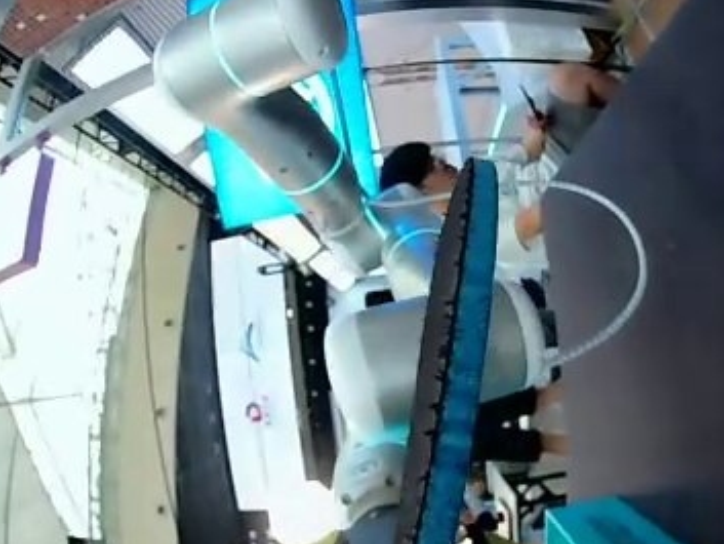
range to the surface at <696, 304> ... 39.3 centimetres
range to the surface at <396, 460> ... 27.8 centimetres
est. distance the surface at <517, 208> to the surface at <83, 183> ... 498.6 centimetres
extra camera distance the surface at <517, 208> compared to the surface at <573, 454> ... 54.6 centimetres
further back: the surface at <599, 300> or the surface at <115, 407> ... the surface at <115, 407>
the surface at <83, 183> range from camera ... 438.9 centimetres
